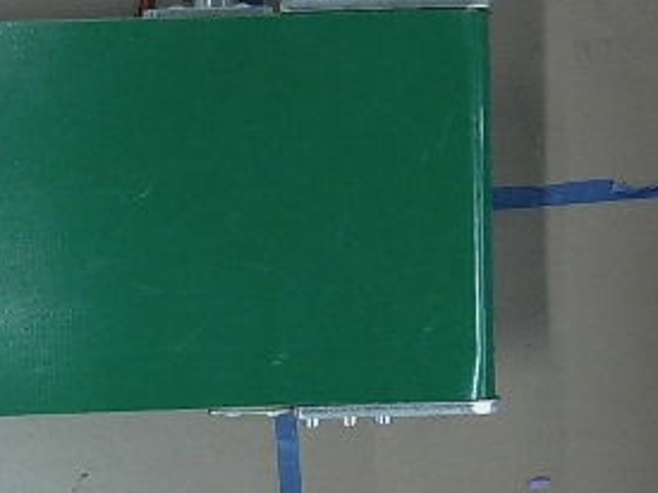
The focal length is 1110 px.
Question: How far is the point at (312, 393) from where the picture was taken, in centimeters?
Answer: Roughly 42.7 centimeters

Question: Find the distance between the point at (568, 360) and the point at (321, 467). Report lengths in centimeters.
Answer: Roughly 12.2 centimeters

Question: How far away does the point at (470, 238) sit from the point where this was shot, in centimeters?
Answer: Roughly 42.8 centimeters

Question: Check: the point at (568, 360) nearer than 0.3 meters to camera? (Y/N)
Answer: N

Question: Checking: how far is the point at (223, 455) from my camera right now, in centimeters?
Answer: Roughly 49.5 centimeters

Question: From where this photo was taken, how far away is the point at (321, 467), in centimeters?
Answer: Roughly 49.7 centimeters

